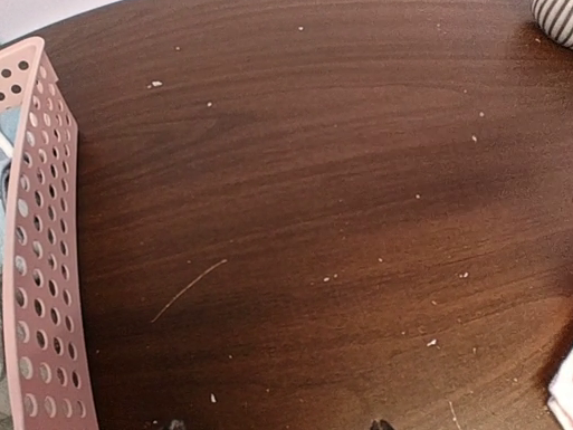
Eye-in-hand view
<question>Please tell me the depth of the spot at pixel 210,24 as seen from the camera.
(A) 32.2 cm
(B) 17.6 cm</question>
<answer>A</answer>
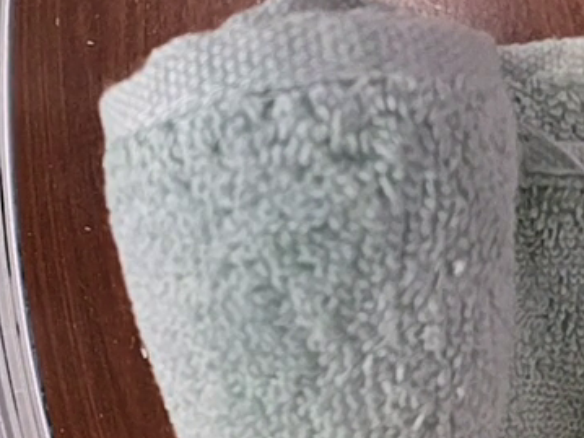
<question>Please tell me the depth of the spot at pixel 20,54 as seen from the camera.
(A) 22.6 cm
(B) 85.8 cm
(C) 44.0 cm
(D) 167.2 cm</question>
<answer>A</answer>
